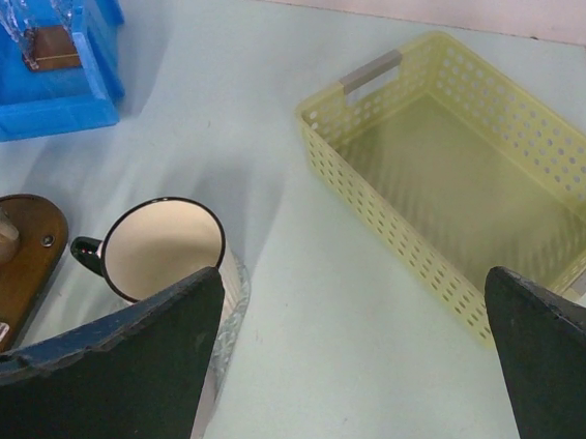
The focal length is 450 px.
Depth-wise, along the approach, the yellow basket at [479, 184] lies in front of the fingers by 10.3 inches.
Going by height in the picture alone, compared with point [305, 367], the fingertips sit higher.
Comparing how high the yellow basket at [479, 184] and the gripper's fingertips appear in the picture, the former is higher.
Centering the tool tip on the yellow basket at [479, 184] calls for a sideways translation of 5.5 inches right.
